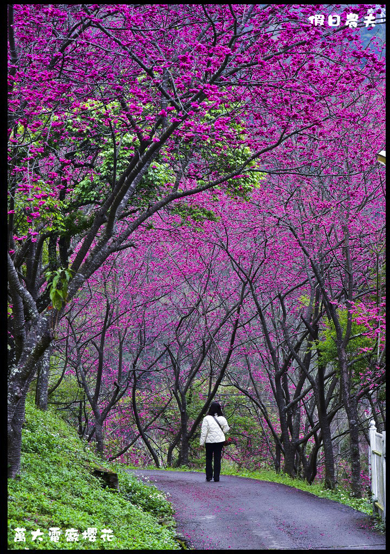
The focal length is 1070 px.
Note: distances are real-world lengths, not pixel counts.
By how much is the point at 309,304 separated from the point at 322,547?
1523cm

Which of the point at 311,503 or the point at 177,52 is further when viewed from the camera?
the point at 311,503

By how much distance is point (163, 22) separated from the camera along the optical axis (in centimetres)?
1430

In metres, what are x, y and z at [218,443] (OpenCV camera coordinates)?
(0.49, 3.51, 22.62)

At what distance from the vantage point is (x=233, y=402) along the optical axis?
3994 cm

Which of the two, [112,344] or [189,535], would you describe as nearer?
[189,535]

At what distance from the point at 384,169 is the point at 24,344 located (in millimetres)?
9580

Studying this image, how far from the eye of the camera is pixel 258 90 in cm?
1432

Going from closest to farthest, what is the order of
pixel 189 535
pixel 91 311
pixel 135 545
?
1. pixel 135 545
2. pixel 189 535
3. pixel 91 311

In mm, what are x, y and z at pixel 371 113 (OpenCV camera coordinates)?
(3695, -3434, 22469)

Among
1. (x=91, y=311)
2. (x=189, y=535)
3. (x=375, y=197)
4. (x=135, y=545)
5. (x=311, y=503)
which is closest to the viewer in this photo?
(x=135, y=545)

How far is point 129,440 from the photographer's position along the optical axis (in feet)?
144

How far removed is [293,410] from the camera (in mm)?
31687

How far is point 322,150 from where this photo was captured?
2383 cm

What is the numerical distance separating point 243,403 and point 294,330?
953 centimetres

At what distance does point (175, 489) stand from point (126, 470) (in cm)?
611

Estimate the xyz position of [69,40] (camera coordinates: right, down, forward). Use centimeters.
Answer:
(-157, -297, 1346)

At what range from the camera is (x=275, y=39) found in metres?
13.4

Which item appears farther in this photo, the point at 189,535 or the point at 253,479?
the point at 253,479

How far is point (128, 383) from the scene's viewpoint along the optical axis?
3684 cm

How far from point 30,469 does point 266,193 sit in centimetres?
1275

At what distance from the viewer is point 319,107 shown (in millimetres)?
16469

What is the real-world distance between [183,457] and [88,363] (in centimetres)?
846
